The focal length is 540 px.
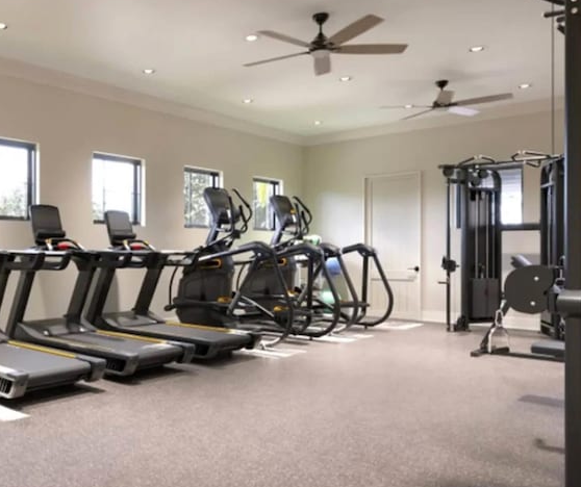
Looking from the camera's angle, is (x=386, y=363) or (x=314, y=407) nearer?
(x=314, y=407)

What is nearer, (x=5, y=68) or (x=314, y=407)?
(x=314, y=407)

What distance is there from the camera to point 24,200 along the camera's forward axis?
20.8ft

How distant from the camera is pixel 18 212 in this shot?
20.6 ft

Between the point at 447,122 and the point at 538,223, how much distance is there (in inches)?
85.4

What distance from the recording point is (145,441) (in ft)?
9.96

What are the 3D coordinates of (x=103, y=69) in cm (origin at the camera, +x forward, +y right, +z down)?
(638, -220, -205)

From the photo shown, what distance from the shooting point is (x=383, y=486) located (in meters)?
2.46

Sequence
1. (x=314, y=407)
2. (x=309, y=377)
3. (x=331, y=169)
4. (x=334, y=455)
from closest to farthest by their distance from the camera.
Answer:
1. (x=334, y=455)
2. (x=314, y=407)
3. (x=309, y=377)
4. (x=331, y=169)

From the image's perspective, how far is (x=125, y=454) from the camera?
9.33ft

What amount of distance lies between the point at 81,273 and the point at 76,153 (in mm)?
1962

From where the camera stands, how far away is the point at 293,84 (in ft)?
22.6

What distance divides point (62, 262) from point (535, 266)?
4247 mm

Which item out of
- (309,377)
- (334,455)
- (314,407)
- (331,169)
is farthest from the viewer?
(331,169)

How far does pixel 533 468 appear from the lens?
8.73 ft

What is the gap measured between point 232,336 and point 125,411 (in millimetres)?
1822

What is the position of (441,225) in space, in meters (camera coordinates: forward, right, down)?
(8.46, 2.37, -0.28)

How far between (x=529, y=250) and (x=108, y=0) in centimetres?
619

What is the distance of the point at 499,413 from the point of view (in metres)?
3.57

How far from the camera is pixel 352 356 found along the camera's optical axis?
5582mm

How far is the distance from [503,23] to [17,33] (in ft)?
15.2

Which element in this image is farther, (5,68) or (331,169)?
(331,169)

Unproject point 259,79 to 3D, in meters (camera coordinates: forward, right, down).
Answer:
(6.69, -0.38, -2.02)
